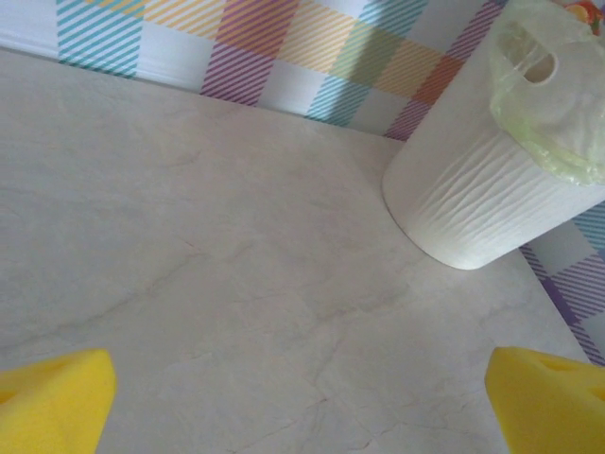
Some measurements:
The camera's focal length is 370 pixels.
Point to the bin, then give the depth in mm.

(x=473, y=199), 448mm

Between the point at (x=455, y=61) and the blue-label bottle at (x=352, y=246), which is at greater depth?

The camera can't see the blue-label bottle from here.

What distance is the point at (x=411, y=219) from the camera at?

About 520mm.

